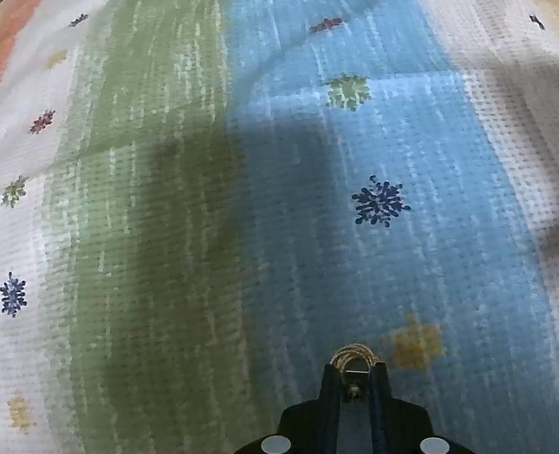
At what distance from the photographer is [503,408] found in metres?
0.10

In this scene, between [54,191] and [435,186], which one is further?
[54,191]

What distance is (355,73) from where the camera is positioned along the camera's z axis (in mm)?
169

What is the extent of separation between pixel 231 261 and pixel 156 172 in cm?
6.0

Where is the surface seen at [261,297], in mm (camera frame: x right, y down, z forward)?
(-7, 26, 135)

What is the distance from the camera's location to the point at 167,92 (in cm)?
18.5

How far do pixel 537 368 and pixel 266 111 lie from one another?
16.2 centimetres

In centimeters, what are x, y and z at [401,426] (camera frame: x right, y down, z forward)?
(2.9, 4.9, 7.7)

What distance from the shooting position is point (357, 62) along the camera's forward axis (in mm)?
171

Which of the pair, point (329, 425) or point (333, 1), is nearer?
point (329, 425)

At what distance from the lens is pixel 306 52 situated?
180 mm

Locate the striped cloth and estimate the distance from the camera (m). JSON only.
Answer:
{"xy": [167, 145], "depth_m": 0.170}

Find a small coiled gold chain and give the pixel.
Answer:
[353,356]

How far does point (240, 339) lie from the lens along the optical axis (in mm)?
130

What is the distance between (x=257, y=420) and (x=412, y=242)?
0.09 m

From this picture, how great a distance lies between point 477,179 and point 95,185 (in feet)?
0.58

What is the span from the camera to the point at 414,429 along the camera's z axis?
0.248 ft

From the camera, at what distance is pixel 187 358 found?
129 mm

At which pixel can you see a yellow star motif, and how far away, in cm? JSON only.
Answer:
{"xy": [416, 345], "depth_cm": 12.0}

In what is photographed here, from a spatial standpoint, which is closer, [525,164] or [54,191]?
[525,164]
